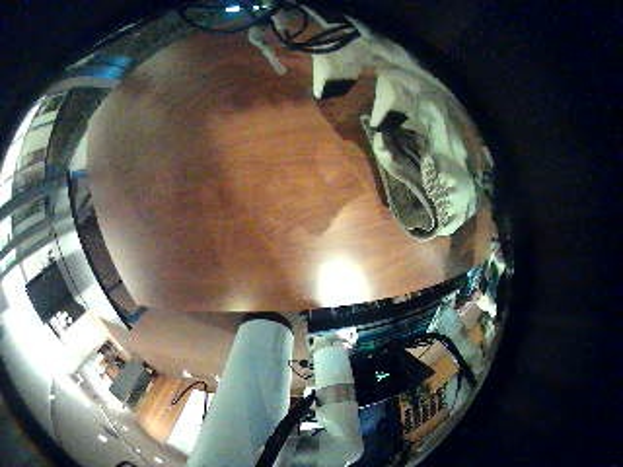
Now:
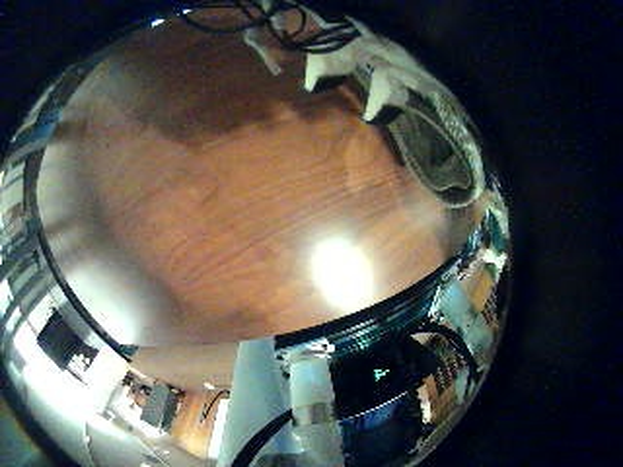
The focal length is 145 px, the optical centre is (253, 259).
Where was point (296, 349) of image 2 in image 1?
[328, 333]
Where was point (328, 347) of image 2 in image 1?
[353, 336]
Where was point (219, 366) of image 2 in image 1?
[203, 355]
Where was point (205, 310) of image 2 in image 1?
[297, 270]
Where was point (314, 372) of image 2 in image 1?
[340, 357]
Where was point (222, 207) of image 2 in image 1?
[354, 194]
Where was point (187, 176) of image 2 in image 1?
[340, 165]
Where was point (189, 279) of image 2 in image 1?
[303, 238]
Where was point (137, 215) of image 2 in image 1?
[282, 171]
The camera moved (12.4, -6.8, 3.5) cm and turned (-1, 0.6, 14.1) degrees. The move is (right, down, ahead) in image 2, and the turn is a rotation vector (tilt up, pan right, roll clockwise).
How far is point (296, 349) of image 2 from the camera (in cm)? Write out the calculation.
In image 1: (328, 333)
Lens distortion: too large to triangulate
Depth by eye: about 27.8 cm
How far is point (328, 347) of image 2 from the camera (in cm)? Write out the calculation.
In image 1: (353, 336)
Lens distortion: too large to triangulate
Depth by eye: about 26.7 cm
